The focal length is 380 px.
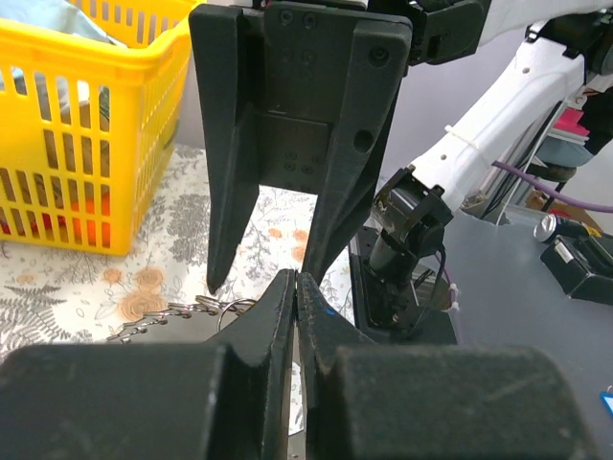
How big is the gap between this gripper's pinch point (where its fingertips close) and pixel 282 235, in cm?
39.4

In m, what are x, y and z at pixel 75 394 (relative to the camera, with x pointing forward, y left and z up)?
(0.031, 0.019, -0.013)

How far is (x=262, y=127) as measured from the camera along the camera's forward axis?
193mm

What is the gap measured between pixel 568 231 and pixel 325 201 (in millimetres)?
690

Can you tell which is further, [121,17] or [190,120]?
[190,120]

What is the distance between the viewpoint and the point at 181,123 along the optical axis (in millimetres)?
691

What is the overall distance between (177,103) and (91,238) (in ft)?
0.720

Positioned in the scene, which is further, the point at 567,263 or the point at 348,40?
the point at 567,263

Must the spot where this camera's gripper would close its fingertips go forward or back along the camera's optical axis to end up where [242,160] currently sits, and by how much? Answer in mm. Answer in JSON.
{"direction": "forward", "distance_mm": 28}

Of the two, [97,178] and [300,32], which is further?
[97,178]

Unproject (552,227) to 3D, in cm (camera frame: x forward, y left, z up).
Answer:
(68.0, -46.3, 1.1)

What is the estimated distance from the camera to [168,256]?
1.491 ft

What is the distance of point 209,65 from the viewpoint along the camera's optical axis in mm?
155

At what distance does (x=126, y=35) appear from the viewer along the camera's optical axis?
1.752 ft

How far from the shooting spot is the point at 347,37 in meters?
0.151

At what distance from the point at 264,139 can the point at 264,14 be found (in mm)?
61

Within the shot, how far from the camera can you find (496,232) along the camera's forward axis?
0.706 meters

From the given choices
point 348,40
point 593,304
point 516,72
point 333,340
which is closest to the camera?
point 333,340

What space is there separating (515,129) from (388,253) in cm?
19.7

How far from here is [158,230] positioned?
1.594ft

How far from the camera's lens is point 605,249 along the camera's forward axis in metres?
0.600

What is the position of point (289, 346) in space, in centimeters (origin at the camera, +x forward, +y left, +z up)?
(8.3, 0.2, -2.5)

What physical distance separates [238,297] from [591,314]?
1.789 ft

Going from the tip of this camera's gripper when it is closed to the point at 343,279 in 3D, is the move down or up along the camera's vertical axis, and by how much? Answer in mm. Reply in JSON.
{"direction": "down", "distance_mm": 43}

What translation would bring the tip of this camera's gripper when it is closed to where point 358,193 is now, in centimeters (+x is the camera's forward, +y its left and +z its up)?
(3.7, -3.1, 3.8)

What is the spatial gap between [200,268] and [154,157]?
0.468 ft

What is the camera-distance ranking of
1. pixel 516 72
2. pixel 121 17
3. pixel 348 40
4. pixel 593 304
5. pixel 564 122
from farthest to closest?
pixel 564 122 > pixel 593 304 > pixel 121 17 > pixel 516 72 > pixel 348 40
